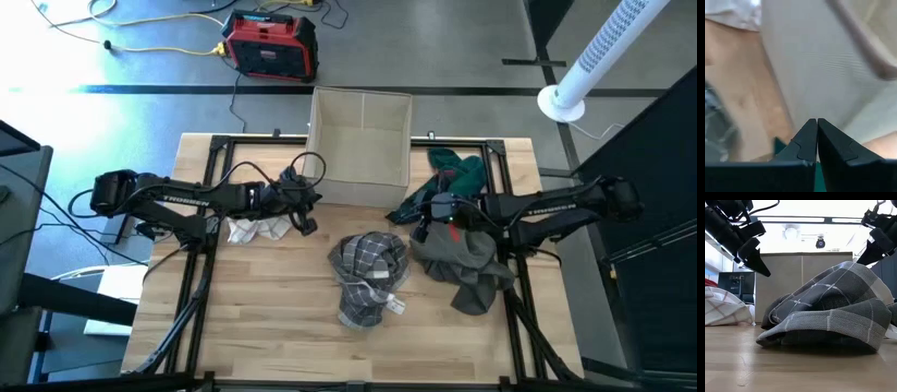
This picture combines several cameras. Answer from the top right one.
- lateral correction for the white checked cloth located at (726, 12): left
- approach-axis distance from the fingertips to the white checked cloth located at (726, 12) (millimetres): 271
